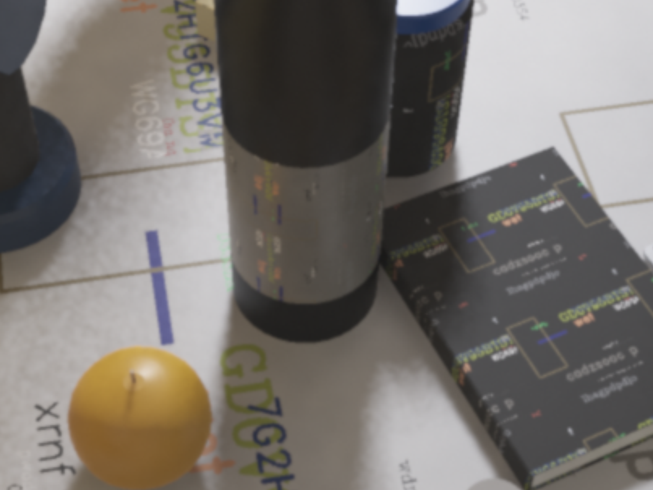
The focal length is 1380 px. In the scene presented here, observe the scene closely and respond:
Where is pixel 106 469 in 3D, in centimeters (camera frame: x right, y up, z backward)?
(-11.4, -11.6, -71.1)

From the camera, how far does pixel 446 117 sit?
2.809ft

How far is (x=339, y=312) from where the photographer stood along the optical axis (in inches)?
31.28

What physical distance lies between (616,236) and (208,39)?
319mm

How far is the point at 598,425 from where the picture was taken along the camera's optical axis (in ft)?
2.482

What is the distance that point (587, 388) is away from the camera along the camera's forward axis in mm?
771

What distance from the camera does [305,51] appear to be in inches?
24.70

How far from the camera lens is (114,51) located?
959mm

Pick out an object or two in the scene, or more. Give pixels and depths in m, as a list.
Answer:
- book [548,318]: 0.800 m

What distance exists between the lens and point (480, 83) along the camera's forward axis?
94.4cm

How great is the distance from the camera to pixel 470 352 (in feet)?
2.575

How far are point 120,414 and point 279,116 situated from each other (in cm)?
17.3

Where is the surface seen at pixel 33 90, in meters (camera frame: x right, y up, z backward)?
(-0.198, 0.105, -0.935)

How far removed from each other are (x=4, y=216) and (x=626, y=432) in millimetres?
381
